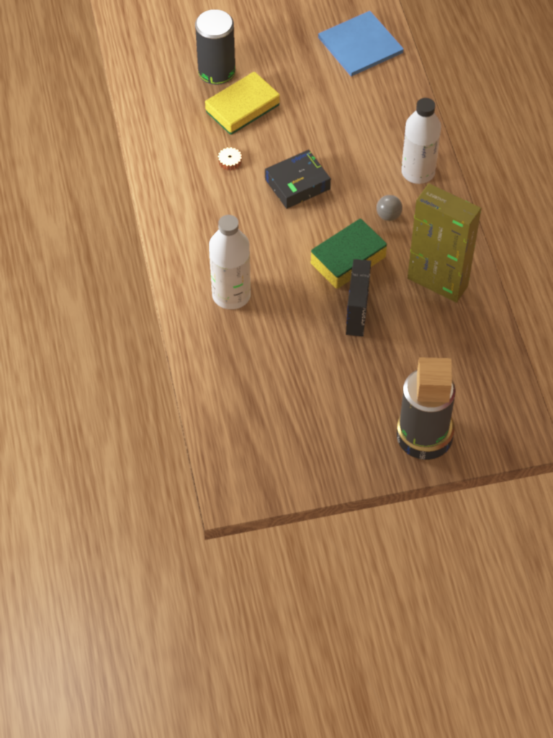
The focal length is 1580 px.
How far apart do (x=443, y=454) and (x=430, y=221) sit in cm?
35.2

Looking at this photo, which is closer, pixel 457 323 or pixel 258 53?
pixel 457 323

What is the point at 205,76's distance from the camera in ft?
9.021

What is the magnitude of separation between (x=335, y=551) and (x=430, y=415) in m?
1.050

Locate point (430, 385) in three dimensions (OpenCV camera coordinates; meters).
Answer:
(0.216, 0.024, 2.209)

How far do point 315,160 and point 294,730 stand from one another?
1120mm

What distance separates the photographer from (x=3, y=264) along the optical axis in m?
3.644

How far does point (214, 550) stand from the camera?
325.0 cm

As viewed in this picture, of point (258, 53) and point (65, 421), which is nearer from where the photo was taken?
point (258, 53)

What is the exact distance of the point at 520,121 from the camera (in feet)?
12.716

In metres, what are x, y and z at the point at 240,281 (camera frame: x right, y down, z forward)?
(-0.056, -0.136, 2.452)

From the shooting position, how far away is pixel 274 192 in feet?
8.641

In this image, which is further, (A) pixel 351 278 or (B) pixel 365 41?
(B) pixel 365 41

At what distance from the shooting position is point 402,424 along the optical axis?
2.319 metres

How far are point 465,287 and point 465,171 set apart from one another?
1.329 metres

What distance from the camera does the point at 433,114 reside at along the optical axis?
2.537 m

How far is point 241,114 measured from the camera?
269.2 centimetres
